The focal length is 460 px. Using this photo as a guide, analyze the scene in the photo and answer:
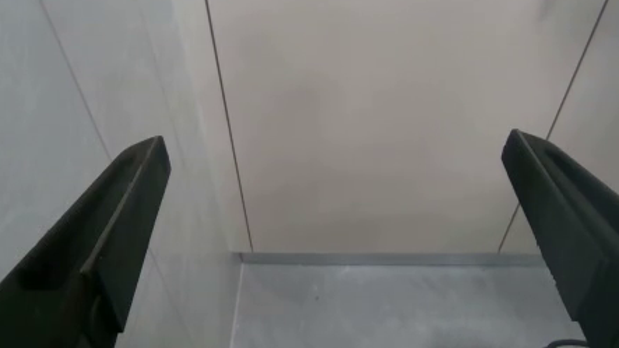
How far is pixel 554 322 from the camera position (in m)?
0.76

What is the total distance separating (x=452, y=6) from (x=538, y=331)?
0.57 metres

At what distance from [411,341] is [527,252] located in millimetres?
234

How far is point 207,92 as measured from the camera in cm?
51.0

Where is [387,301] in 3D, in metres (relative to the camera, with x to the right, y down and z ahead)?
(0.133, 0.216, 0.786)

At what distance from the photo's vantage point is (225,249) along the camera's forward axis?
2.243 ft

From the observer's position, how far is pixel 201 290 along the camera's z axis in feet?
1.79

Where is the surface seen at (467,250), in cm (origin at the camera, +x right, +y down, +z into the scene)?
(24.9, 12.1, 72.8)

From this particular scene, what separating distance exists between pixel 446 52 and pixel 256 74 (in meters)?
0.20

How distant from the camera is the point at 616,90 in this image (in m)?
0.52

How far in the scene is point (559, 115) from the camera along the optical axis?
53.9cm

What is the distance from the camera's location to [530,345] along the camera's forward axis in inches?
29.03

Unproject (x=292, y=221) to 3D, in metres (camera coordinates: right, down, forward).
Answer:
(-0.025, 0.069, 0.672)

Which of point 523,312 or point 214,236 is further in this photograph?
point 523,312

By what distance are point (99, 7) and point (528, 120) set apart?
472 mm

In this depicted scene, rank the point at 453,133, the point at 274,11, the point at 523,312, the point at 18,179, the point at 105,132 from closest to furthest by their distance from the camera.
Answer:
the point at 18,179, the point at 105,132, the point at 274,11, the point at 453,133, the point at 523,312

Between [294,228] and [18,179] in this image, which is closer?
[18,179]

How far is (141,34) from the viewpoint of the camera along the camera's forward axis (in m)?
0.35

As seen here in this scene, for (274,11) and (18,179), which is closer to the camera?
(18,179)

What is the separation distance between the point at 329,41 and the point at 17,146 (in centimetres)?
32.6

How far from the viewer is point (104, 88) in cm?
28.6

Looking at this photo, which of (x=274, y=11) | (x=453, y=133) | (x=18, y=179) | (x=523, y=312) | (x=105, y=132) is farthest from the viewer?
(x=523, y=312)

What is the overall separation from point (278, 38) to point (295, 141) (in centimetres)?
14.0
